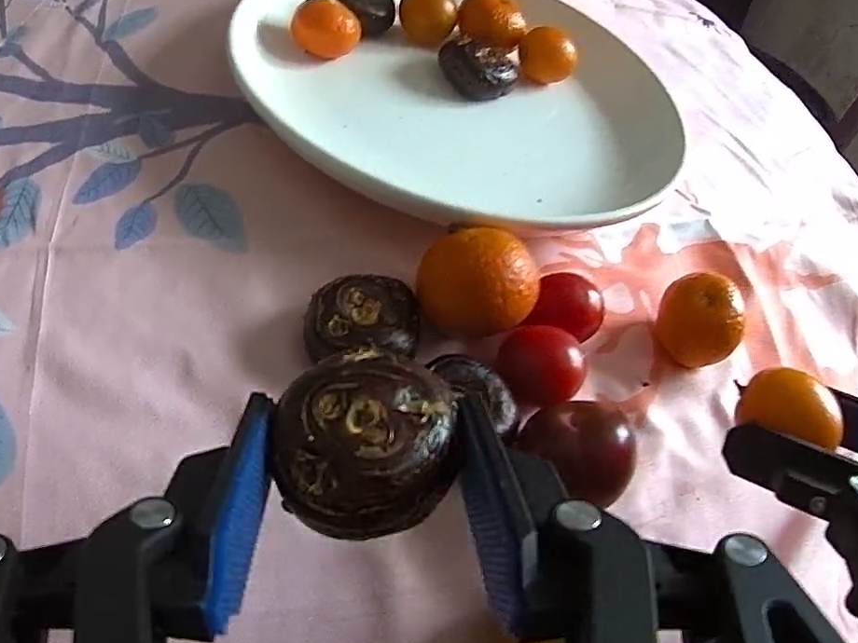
Of the large orange located at (479, 277) and the white plate, which sits deeper in the scene? Reply in plain English. Given the large orange located at (479, 277) and the white plate, the farther one from the lens is the white plate.
How wide is the large orange located at (479, 277), so I know how far to open the claw? Reply in plain English. The estimated width of the large orange located at (479, 277) is 4.3 cm.
How far into the scene is the dark brown round fruit located at (360, 432), counting from the camera? Reply in plain English. The scene depth at the dark brown round fruit located at (360, 432) is 10.4 cm.
